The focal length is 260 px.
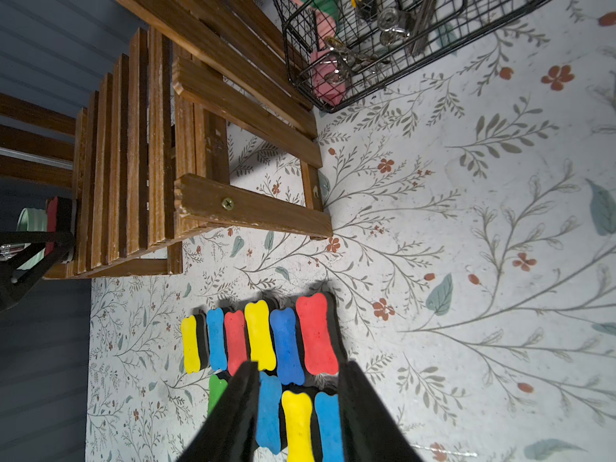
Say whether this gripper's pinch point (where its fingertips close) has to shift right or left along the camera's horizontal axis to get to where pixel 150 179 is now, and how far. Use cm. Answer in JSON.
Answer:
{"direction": "left", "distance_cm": 12.7}

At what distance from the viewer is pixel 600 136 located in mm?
178

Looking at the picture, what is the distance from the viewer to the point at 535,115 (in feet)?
0.648

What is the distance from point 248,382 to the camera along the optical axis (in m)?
0.081

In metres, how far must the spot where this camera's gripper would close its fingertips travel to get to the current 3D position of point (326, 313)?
0.162

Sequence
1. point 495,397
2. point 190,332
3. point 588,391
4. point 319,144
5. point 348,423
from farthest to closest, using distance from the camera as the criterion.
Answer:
point 190,332, point 319,144, point 495,397, point 588,391, point 348,423

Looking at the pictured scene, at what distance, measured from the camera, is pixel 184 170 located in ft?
0.591

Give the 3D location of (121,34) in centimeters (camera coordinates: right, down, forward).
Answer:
(-34.5, -33.7, 46.0)

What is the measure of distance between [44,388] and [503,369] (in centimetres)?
86.4

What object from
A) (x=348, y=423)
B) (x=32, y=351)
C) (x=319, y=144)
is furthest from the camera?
(x=32, y=351)

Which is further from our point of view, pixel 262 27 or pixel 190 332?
pixel 190 332

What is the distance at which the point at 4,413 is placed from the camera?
52.1 cm

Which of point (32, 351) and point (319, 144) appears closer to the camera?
point (319, 144)

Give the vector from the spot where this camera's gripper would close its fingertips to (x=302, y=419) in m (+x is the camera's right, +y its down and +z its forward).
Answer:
(-0.004, 0.123, 0.161)

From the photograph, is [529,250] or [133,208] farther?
[133,208]

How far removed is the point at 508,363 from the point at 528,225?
95 millimetres

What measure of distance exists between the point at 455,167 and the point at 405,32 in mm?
130

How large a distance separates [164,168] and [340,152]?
0.176m

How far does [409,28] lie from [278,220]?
210mm

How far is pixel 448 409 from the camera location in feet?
0.692

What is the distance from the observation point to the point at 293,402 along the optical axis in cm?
26.4

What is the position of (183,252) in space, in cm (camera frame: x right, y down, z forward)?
(-21.4, 3.4, 43.8)

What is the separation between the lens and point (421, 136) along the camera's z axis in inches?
9.50

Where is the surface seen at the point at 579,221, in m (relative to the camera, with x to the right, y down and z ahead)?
(0.183, -0.006, 0.181)

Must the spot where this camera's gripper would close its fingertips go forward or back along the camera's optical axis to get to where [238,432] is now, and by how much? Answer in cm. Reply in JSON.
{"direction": "back", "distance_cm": 2.8}

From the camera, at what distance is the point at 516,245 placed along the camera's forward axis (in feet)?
0.648

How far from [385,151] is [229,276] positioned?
257 mm
